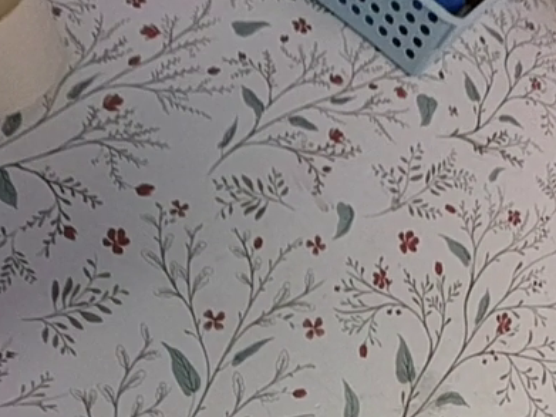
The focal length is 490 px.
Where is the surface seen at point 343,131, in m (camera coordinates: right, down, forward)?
(0.049, -0.057, 0.358)

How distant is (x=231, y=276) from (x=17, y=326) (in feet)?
0.453

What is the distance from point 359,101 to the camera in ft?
1.222

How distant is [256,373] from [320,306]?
0.059m

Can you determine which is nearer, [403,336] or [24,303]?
[24,303]

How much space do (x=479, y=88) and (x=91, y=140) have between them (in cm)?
33.2

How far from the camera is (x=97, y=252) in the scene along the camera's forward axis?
28.8 centimetres

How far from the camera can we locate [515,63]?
17.16 inches

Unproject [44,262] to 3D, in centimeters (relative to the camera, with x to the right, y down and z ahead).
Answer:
(-14.6, 3.4, 27.9)

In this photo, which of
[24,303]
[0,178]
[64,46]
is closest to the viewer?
[24,303]

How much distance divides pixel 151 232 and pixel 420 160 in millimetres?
207

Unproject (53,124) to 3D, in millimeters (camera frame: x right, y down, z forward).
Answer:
(-159, -61, 316)

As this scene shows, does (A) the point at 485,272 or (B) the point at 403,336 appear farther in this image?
(A) the point at 485,272

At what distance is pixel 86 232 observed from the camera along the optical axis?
0.956 ft

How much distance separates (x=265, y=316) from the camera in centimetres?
29.4

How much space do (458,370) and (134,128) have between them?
280mm

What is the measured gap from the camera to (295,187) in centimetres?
33.3

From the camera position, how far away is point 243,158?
0.333 metres

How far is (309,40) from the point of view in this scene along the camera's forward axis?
388 mm

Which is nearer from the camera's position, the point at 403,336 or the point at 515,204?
the point at 403,336

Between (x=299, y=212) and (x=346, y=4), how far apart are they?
0.188m

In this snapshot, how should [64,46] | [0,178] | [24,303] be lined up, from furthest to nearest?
[64,46] > [0,178] > [24,303]

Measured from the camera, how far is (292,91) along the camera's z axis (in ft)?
1.192
